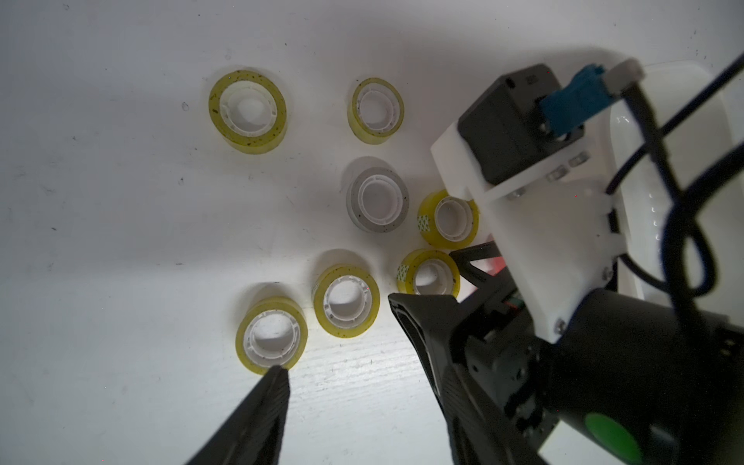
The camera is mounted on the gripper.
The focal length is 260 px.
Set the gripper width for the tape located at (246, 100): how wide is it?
1.9 inches.
